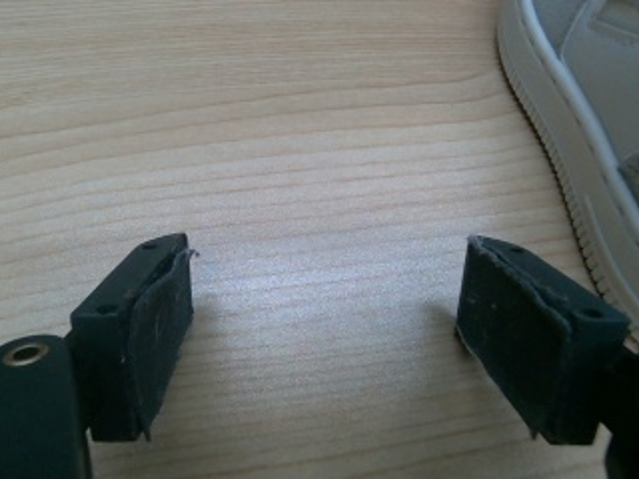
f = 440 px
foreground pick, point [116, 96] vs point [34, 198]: point [34, 198]
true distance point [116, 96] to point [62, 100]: 1.8 centimetres
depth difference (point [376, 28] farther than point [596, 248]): 4.8 centimetres
